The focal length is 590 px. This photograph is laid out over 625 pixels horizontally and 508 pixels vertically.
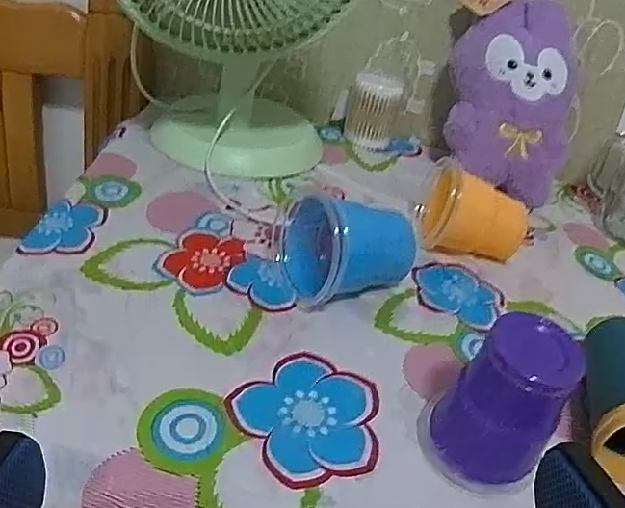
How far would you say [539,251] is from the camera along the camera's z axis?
525 millimetres

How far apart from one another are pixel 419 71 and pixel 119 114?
1.129 feet

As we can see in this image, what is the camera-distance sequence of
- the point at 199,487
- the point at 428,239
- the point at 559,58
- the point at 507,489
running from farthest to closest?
1. the point at 559,58
2. the point at 428,239
3. the point at 507,489
4. the point at 199,487

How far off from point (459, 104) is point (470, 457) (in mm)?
412

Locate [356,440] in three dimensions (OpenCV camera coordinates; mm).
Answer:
(25, 101, 310)

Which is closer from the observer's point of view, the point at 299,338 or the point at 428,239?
the point at 299,338

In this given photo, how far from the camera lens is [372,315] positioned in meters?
0.40

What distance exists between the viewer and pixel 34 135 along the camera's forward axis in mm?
674

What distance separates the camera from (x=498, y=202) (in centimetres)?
46.2

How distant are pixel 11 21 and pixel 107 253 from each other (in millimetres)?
384

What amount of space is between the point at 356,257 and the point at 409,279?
8.6cm

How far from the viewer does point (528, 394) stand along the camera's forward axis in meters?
0.26

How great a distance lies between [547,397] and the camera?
0.851ft

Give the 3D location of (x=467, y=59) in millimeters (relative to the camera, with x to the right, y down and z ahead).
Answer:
(161, -200, 574)

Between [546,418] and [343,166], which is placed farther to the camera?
[343,166]

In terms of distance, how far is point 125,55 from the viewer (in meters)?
0.60

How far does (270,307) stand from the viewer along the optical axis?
0.39 metres

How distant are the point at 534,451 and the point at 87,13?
594 mm

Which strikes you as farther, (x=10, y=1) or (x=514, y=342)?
(x=10, y=1)

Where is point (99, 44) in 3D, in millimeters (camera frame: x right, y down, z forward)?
(-232, -232, 595)

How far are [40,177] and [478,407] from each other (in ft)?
2.10

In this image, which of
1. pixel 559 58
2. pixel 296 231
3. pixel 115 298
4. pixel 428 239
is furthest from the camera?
pixel 559 58

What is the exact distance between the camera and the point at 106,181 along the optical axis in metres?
0.49
